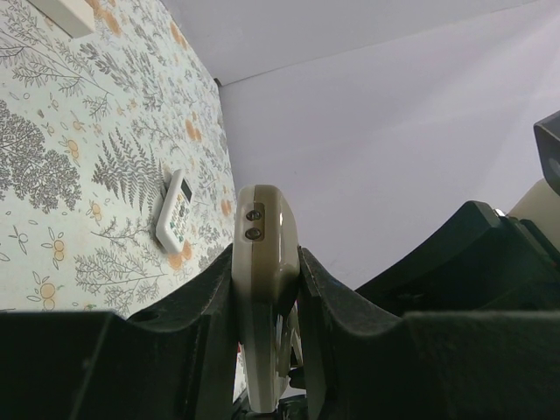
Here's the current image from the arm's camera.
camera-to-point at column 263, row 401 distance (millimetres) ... 165
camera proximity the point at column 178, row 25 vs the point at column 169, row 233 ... point at column 169, row 233
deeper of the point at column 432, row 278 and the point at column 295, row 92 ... point at column 295, row 92
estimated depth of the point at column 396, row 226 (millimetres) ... 813
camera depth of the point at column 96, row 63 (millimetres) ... 371
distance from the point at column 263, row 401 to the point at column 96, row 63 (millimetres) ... 378
